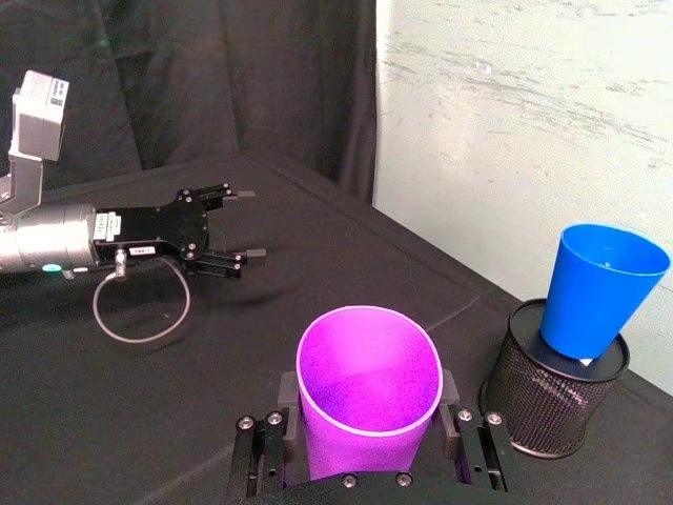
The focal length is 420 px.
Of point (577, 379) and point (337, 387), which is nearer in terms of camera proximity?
point (337, 387)

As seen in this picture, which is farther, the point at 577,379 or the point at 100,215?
the point at 100,215

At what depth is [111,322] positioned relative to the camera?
440 millimetres

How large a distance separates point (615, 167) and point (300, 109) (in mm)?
588

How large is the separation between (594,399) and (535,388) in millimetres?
40

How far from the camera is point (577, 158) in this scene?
2.114 feet

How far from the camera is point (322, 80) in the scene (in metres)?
0.871

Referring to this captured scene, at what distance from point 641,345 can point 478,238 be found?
13.27 inches

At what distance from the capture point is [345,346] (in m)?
0.170

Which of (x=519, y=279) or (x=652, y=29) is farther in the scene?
(x=519, y=279)

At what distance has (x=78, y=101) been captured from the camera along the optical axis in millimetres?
659

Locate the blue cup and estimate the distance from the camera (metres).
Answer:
(602, 289), 0.253 metres

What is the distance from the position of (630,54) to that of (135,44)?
738 mm

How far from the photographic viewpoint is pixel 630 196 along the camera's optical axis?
59.8 centimetres

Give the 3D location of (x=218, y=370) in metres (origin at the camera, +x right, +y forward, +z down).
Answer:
(-0.112, 0.396, 0.113)

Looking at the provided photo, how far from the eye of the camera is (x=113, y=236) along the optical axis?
0.364m

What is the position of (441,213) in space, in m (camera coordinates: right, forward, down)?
(0.239, 0.941, -0.091)

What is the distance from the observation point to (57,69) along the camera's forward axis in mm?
626

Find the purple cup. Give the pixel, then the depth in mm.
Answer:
(366,406), 180 mm
